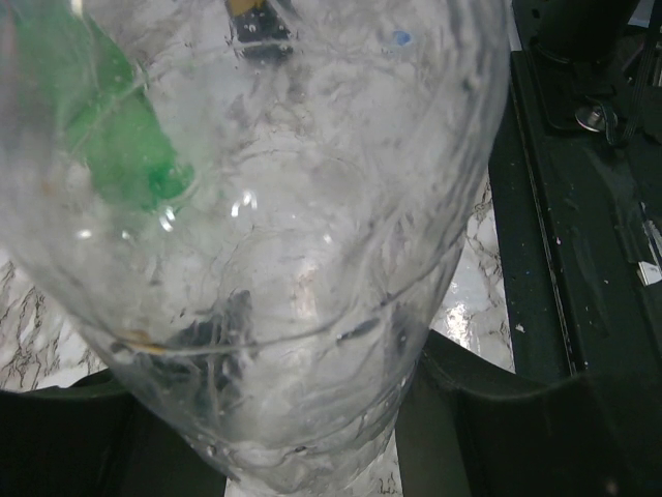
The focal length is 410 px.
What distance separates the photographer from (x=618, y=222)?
27.1cm

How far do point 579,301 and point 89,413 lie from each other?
0.869ft

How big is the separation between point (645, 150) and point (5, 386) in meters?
0.456

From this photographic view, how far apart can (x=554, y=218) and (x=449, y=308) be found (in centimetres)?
10.4

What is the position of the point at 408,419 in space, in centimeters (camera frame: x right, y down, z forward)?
(2.0, 4.4, 10.7)

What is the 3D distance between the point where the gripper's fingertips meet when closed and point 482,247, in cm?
15.8

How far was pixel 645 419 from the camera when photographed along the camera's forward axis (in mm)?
32

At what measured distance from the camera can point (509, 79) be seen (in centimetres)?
35.3

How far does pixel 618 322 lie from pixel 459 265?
0.096 metres

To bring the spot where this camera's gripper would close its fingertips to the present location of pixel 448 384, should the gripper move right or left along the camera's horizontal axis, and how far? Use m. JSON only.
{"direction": "right", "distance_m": 0.026}

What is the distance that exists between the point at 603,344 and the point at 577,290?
0.114ft

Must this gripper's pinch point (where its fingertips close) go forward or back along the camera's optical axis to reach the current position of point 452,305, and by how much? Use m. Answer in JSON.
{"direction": "forward", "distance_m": 0.097}

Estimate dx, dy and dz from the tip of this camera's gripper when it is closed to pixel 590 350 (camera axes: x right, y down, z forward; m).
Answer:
(0.153, 0.037, 0.081)

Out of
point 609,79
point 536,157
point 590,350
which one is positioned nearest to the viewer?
point 590,350

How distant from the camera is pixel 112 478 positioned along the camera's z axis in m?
0.063

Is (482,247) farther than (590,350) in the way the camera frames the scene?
Yes

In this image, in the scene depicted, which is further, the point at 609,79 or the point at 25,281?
the point at 609,79

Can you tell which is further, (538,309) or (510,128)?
(510,128)

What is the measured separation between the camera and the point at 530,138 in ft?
1.041

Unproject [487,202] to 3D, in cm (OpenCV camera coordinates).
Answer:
(10.8, -3.6, 28.4)

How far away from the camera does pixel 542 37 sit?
1.136 feet

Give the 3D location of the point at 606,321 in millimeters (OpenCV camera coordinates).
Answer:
(162, 40, 237)

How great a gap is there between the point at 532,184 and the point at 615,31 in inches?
5.55

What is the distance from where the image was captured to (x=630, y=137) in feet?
0.981

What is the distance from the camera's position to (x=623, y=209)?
275 millimetres

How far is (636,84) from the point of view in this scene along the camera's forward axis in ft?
1.039

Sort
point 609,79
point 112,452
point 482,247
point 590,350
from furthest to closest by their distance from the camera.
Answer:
point 609,79 > point 482,247 > point 590,350 > point 112,452
